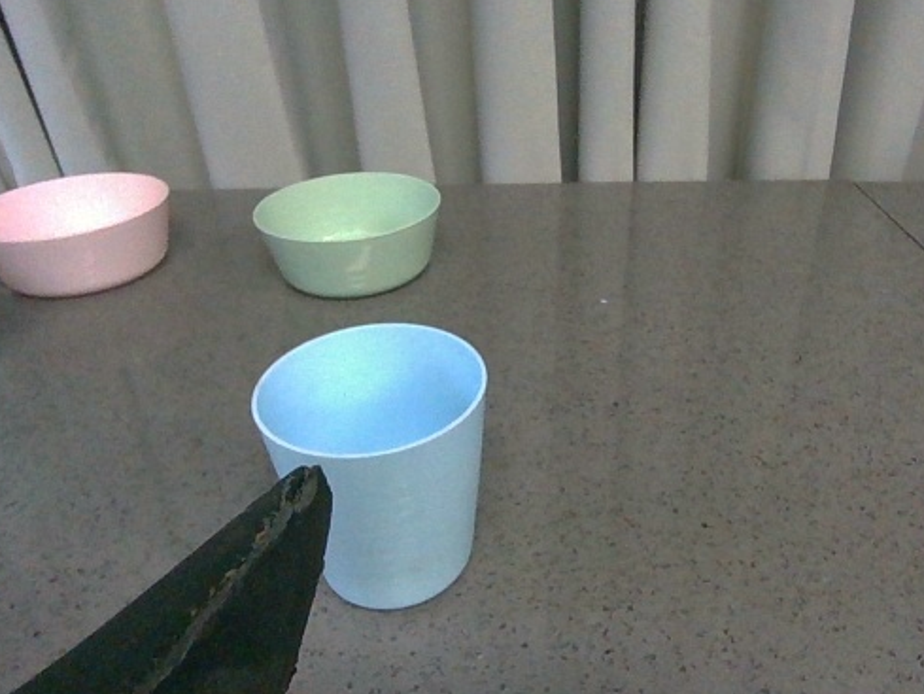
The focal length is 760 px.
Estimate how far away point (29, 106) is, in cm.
62.1
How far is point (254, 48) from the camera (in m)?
0.59
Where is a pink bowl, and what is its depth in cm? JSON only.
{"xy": [31, 246], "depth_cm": 44.4}
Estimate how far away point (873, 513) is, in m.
0.31
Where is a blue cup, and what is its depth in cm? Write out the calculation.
Pixel: (375, 405)
Endpoints: (343, 329), (448, 584)
Apparent size = √((448 - 343)² + (584 - 329)²) = 276 px
Physical size ≈ 10.1 cm
Distance = focal length · physical size / apparent size = 760 · 10.1 / 276 = 27.8 cm
